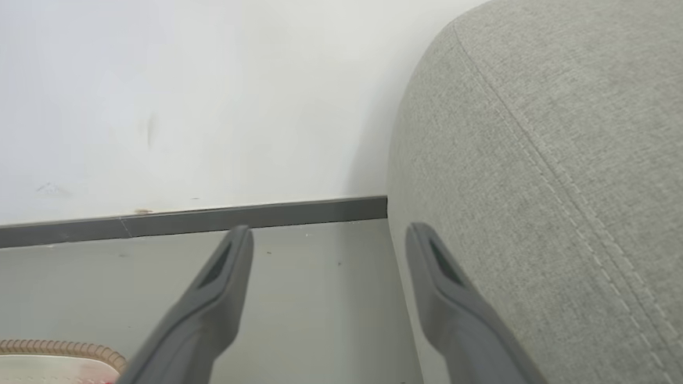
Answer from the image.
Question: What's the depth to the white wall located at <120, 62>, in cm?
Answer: 38.3 centimeters

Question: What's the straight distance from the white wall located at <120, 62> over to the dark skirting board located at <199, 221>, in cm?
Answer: 24.6 centimeters

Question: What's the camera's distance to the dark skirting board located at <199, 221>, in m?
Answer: 0.552 meters

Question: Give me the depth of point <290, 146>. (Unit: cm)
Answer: 47.3 centimeters

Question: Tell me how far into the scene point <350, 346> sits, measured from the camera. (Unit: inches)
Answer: 17.2 inches

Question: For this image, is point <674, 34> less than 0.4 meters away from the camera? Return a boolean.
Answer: true

